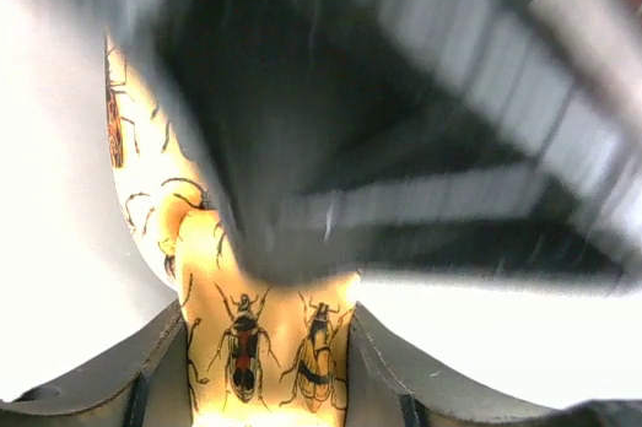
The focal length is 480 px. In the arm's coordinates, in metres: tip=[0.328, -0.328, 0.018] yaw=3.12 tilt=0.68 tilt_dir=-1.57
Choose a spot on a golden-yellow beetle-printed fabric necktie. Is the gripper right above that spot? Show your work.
Golden-yellow beetle-printed fabric necktie: pixel (266, 349)
Spot straight below the gripper: (267, 304)
Error right in the picture ≈ 0.001 m
Error up in the picture ≈ -0.002 m
Picture right, in the arm's axes = (cos(yaw), sin(yaw)) = (cos(3.12), sin(3.12)) = (-1.000, 0.022)
Picture up, in the arm's axes = (-sin(yaw), cos(yaw)) = (-0.022, -1.000)
Move = error right · picture right + error up · picture up = 0.001 · (-1.000, 0.022) + (-0.002) · (-0.022, -1.000) = (-0.001, 0.002) m
New position = tip + move = (0.328, -0.328) + (-0.001, 0.002) = (0.327, -0.326) m
Distance to move = √((-0.001)² + 0.002²) = 0.002 m
Lined up (within 0.02 m)? 0.002 < 0.02, so yes
